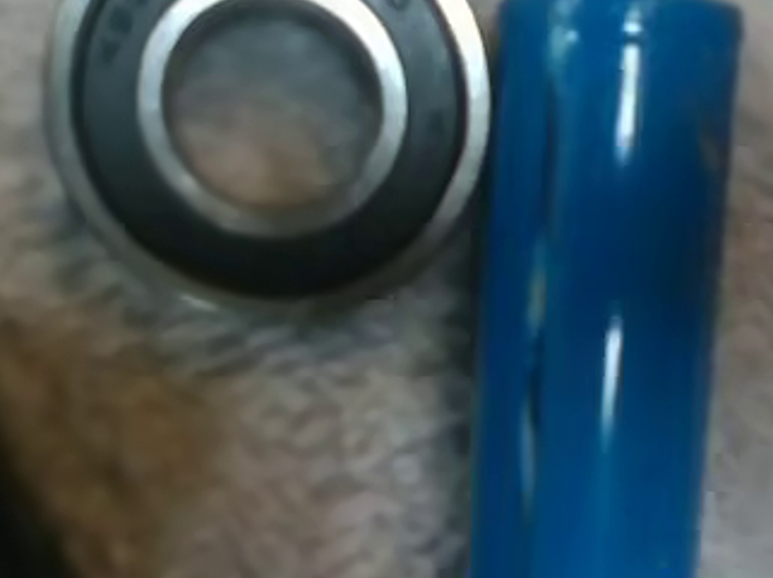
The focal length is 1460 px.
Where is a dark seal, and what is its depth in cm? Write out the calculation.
Location: (109, 101)
Opposite edges: (47, 80), (488, 100)
Apparent span = sqrt((488 - 47)^2 + (100 - 80)^2) = 441 px
Physical span: about 3.0 cm
Depth = focal length * physical span / apparent span = 1460 * 3.0 / 441 = 9.9 cm
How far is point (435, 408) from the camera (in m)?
0.11
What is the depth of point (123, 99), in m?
0.10
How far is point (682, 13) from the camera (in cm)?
8.6
